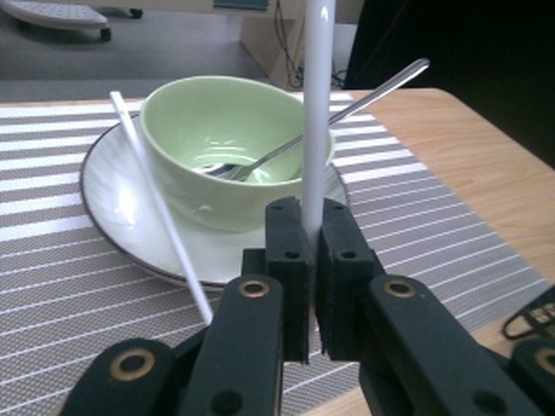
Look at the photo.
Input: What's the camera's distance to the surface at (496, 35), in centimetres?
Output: 103.5
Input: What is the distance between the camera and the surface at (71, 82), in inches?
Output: 52.7
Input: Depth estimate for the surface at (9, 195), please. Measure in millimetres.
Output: 244
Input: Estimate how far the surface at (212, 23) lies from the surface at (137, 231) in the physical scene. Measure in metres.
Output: 2.051
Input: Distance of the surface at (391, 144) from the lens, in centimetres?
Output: 39.9
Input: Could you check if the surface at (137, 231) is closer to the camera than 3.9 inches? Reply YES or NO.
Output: NO
